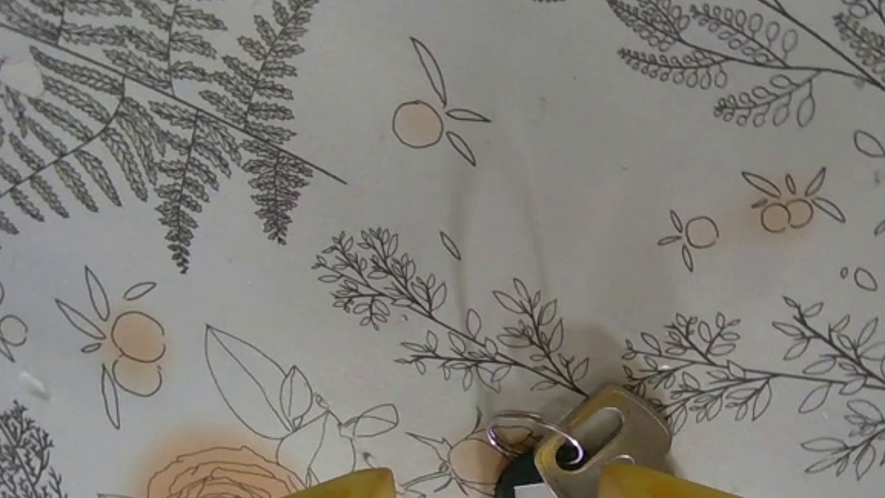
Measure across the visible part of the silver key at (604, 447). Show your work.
Actual span: about 2.4 cm
Opposite edges: (550, 487), (653, 412)
Apparent span = sqrt((653 - 550)^2 + (487 - 412)^2) = 127 px
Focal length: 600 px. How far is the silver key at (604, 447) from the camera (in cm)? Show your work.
Depth = focal length * actual span / apparent span = 600 * 2.4 / 127 = 11.3 cm
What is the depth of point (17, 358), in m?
0.114
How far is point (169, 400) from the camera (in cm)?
11.6
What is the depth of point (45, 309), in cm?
11.2
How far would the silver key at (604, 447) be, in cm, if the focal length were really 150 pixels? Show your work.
Depth = focal length * actual span / apparent span = 150 * 2.4 / 127 = 2.8 cm
